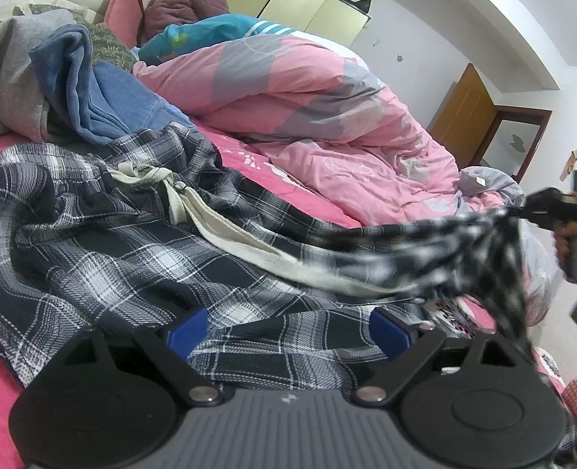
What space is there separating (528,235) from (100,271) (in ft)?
3.521

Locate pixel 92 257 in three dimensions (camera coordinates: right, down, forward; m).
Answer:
(-0.104, 0.011, 0.125)

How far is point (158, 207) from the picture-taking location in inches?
8.39

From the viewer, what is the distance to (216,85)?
0.593 metres

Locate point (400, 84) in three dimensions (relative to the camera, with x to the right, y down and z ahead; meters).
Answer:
(1.076, -1.454, 2.322)

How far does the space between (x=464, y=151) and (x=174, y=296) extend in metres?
3.022

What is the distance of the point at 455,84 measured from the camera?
86.68 inches

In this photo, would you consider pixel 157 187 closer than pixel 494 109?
Yes

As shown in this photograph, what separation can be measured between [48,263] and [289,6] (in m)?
2.331

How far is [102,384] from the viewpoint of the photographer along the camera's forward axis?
0.054 m

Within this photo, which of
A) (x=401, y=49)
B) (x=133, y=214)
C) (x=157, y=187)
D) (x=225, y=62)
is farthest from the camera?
(x=401, y=49)

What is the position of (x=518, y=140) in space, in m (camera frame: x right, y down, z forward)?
(2.383, -1.007, 2.110)

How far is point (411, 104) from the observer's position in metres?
2.359

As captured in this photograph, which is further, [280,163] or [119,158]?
[280,163]

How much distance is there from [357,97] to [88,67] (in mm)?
614

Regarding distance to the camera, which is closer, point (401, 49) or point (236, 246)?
point (236, 246)

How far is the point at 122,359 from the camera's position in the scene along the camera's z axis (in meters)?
0.078

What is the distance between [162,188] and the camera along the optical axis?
21.2cm

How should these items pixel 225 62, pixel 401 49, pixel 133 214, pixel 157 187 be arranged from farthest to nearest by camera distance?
pixel 401 49, pixel 225 62, pixel 157 187, pixel 133 214

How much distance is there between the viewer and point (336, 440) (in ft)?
0.148

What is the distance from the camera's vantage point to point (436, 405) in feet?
0.165

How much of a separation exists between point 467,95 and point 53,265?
9.925ft

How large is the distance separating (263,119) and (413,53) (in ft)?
8.157
